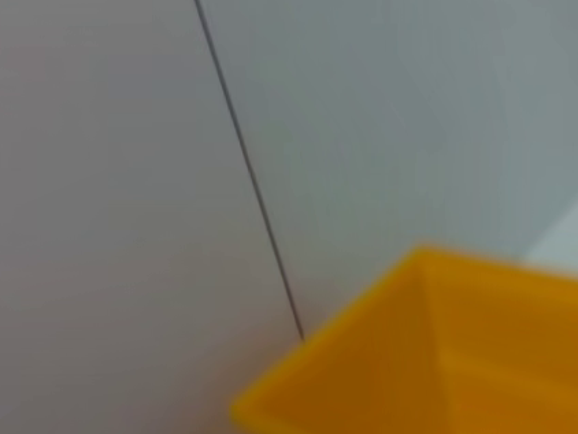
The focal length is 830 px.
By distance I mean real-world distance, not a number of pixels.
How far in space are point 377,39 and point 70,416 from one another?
0.264 metres

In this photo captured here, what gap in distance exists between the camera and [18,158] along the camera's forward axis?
32.8 centimetres

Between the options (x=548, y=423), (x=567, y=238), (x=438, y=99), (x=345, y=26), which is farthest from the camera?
(x=567, y=238)

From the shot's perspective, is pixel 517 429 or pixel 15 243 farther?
pixel 517 429

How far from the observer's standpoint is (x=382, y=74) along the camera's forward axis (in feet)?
1.584

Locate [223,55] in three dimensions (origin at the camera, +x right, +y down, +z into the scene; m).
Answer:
(-0.031, -0.078, 0.399)

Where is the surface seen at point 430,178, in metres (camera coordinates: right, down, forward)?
(0.089, -0.024, 0.528)

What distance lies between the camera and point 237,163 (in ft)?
1.356

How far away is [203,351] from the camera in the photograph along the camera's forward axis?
1.346ft

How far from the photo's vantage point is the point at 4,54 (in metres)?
0.319

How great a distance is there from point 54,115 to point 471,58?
0.992 ft

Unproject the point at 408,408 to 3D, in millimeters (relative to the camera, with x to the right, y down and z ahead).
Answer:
(60, 97, 424)

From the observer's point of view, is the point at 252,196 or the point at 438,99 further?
the point at 438,99

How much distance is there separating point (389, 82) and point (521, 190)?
0.557 ft

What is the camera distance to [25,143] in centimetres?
33.0

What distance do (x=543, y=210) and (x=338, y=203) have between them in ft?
0.745

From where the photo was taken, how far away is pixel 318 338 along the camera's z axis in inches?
15.60

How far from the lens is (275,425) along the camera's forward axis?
0.360m

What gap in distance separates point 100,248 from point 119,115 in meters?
0.058

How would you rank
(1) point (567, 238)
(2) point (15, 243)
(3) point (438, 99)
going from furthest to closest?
(1) point (567, 238) > (3) point (438, 99) > (2) point (15, 243)

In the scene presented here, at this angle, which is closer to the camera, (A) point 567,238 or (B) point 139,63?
(B) point 139,63

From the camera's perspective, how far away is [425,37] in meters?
0.506

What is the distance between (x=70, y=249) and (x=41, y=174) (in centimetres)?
3.5
